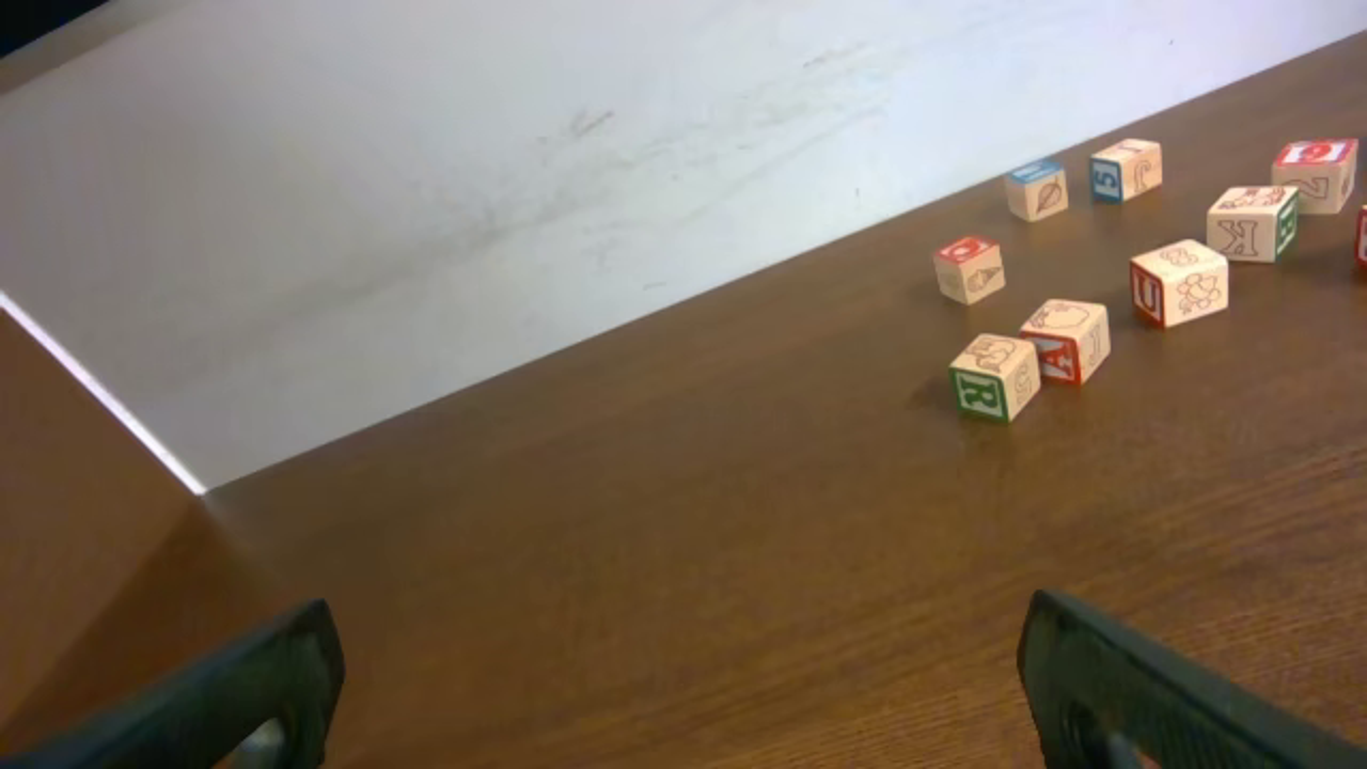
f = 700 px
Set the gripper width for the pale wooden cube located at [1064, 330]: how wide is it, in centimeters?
3.8 centimeters
